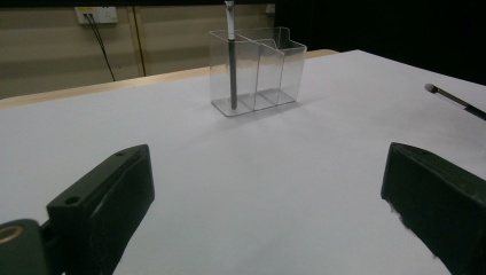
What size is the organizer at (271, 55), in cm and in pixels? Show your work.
Physical size: about 13.2 cm
Edges: (210, 74), (301, 69)
Size in the image = sqrt((301 - 210)^2 + (74 - 69)^2) = 91 px
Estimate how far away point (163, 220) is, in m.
0.20
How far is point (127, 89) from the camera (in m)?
0.40
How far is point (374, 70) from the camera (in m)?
0.55
